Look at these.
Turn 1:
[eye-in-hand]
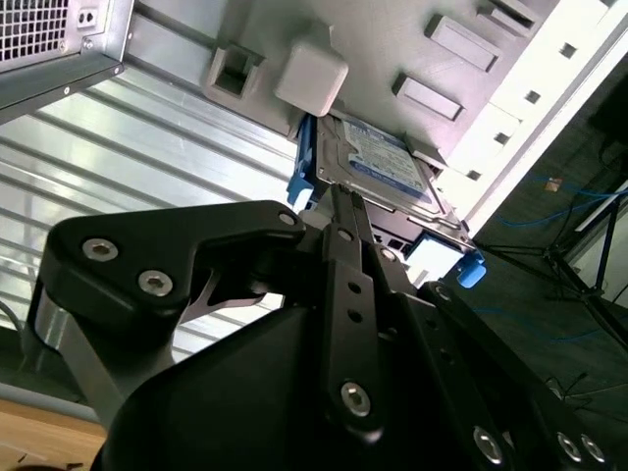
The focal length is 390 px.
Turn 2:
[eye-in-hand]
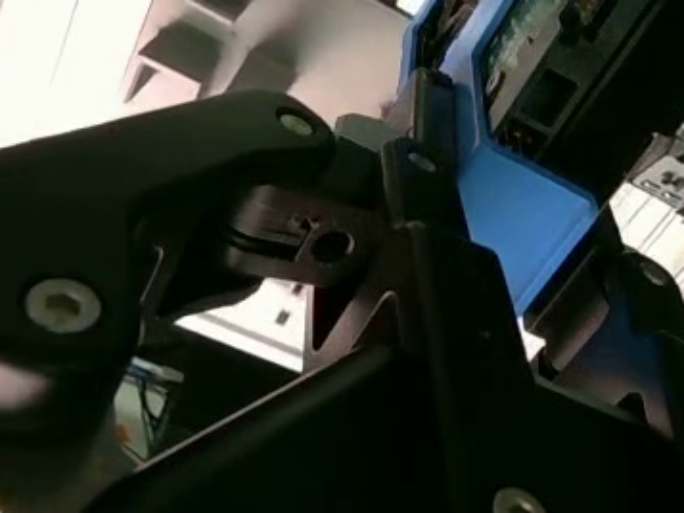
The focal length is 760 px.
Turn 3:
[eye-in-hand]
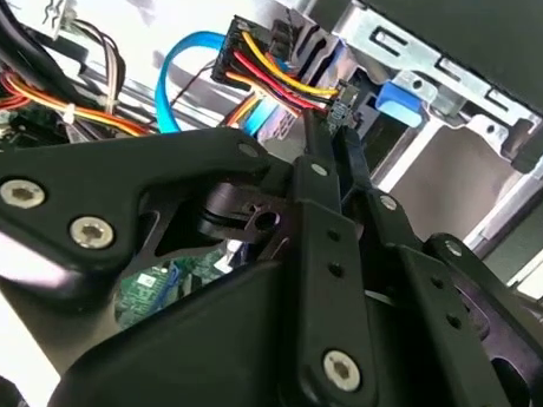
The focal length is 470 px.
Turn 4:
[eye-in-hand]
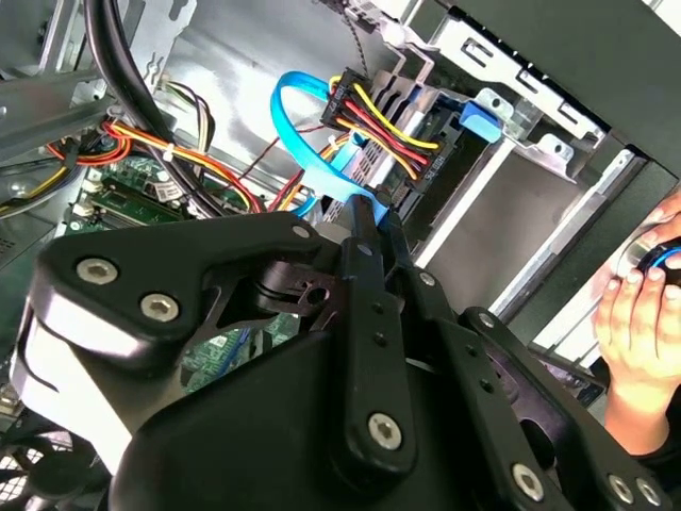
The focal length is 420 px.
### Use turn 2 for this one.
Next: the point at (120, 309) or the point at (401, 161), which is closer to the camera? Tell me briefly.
The point at (120, 309), I think.

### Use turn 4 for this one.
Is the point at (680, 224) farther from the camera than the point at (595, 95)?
yes

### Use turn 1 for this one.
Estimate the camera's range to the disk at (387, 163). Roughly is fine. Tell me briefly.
About 26 cm.

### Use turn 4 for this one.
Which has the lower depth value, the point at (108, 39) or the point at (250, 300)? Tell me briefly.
Pretty sure it's the point at (250, 300).

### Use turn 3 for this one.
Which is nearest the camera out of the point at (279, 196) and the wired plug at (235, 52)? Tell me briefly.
The point at (279, 196), it seems.

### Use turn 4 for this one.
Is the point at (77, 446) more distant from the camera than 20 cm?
yes

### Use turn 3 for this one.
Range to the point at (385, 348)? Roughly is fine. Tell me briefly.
Approximately 8 cm.

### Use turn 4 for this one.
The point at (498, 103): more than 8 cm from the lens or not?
yes

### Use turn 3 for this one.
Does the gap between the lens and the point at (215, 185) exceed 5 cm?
yes

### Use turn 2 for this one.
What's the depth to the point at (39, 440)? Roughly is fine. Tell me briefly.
It's about 7 cm away.

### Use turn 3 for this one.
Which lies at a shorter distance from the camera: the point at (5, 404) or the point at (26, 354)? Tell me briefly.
Looks like the point at (26, 354).

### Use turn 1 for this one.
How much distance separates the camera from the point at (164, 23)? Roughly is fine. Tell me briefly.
Its depth is about 30 cm.

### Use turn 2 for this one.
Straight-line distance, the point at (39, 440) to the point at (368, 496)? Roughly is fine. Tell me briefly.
Approximately 3 cm.

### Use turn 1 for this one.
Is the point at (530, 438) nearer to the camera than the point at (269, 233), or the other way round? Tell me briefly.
It's the point at (530, 438).

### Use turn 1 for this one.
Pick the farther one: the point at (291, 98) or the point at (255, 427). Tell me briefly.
I'd go with the point at (291, 98).

